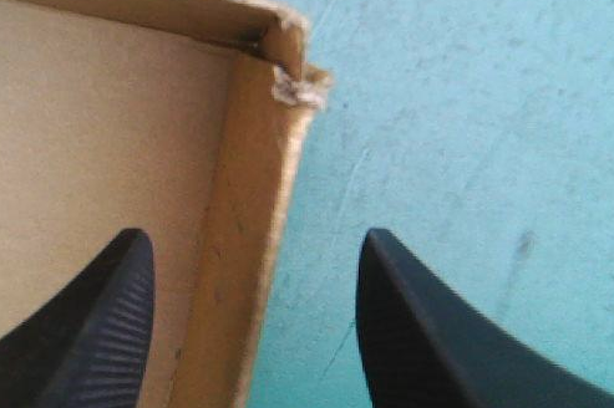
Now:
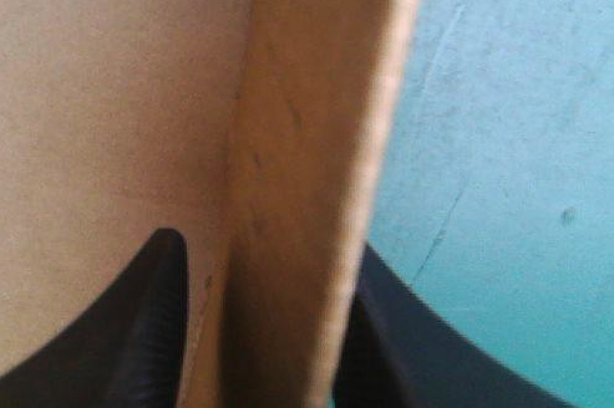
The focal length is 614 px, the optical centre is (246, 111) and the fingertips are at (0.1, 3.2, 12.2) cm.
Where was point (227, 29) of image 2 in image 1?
[200, 160]
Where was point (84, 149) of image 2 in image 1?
[90, 246]
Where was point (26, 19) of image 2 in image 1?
[57, 148]
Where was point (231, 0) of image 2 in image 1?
[203, 140]
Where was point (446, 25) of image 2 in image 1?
[356, 161]
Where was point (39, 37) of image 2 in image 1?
[65, 162]
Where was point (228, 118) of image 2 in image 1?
[200, 224]
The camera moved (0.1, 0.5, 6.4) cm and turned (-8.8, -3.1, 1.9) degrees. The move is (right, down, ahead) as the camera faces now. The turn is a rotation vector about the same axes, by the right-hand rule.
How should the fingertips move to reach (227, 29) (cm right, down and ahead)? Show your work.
Same point in image 1: (200, 160)
Lens distortion: small
Corrected for the turn = (200, 160) rotated by (8.8, 3.1, -1.9) degrees = (233, 66)
Parallax in y = 66 - 29 = 37 px
Pixels from centre = 66 - 111 = -45 px
Depth = (focal length · move down - pixels from centre · move ahead) / parallax = (614 · 0.5 - (-45) · 6.4) / 37 = (307 - (-288)) / 37 = 595 / 37 = 16.1 cm
Right of the camera = (x - centre x) · depth / focal length = (227 - 246) · 16.1 / 614 = -0.5 cm
Down from the camera = (y - centre y) · depth / focal length = (29 - 111) · 16.1 / 614 = -2.2 cm
From the fingertips = (right, down, depth) - fingertips = (-0.5, -2.2, 16.1) - (0.1, 3.2, 12.2) = (-0.6, -5.4, 3.9) cm
Would closing now pinch that exact spot? no
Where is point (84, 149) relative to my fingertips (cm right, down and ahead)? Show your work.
Same point in image 1: (90, 246)
Lens distortion: small
Corrected for the turn = (90, 246) rotated by (8.8, 3.1, -1.9) degrees = (131, 153)
Parallax in x = 131 - 84 = 47 px
Pixels from centre = 131 - 246 = -115 px
Depth = (focal length · move right - pixels from centre · move ahead) / parallax = (614 · 0.1 - (-115) · 6.4) / 47 = (61.4 - (-736)) / 47 = 797.4 / 47 = 17.0 cm
Right of the camera = (x - centre x) · depth / focal length = (84 - 246) · 17.0 / 614 = -4.5 cm
Down from the camera = (y - centre y) · depth / focal length = (149 - 111) · 17.0 / 614 = 1.1 cm
From the fingertips = (right, down, depth) - fingertips = (-4.5, 1.1, 17.0) - (0.1, 3.2, 12.2) = (-4.6, -2.1, 4.8) cm
Would closing now pinch that exact spot? no
